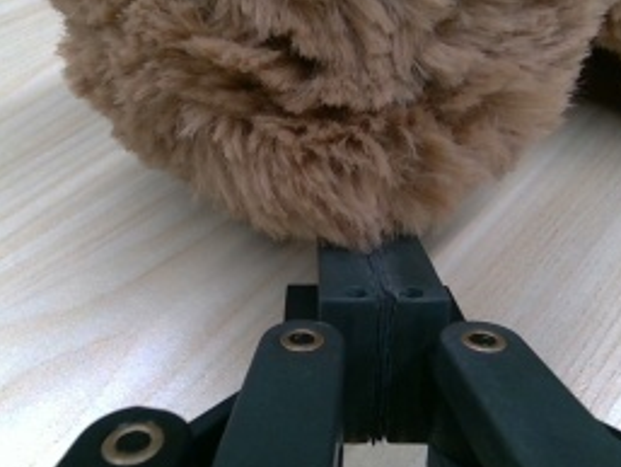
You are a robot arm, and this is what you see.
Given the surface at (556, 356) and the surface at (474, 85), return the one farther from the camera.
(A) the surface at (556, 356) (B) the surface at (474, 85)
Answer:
A
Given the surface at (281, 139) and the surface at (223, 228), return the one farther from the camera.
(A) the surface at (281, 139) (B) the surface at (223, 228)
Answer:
B
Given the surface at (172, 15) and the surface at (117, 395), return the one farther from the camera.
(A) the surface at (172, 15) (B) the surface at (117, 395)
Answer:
B
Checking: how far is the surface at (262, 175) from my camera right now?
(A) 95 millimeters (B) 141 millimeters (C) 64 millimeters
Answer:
A
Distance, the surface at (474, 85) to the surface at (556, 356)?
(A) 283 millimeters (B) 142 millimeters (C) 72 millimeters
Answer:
C
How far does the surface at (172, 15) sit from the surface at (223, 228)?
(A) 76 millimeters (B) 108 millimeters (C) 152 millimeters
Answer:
A
